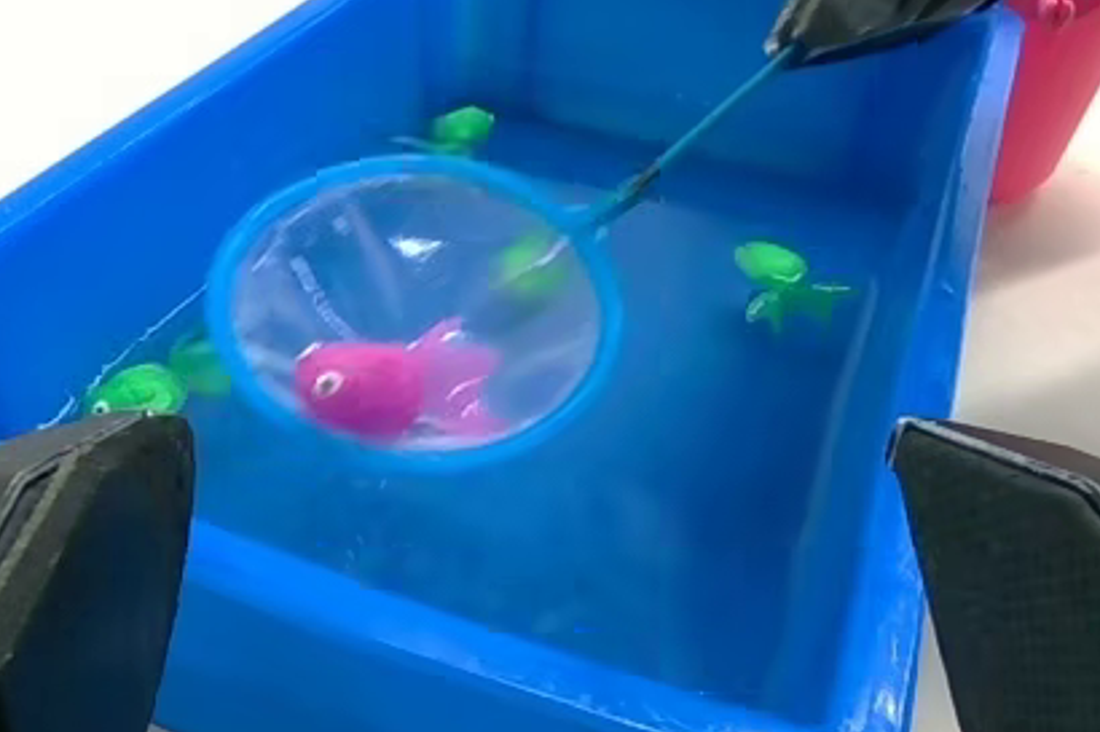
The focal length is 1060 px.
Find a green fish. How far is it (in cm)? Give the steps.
Location: (132, 384)
Edge pixels: (89, 390), (183, 386)
Size in the image = √((183 - 89)² + (390 - 386)²) = 94 px
Real size ≈ 2.1 cm
Depth = focal length · real size / size in the image = 1060 · 2.1 / 94 = 23.7 cm
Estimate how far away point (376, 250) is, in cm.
21.9
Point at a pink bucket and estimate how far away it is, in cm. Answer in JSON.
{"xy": [1082, 20], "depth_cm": 28.6}
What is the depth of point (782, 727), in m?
0.131
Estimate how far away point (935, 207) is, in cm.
22.0
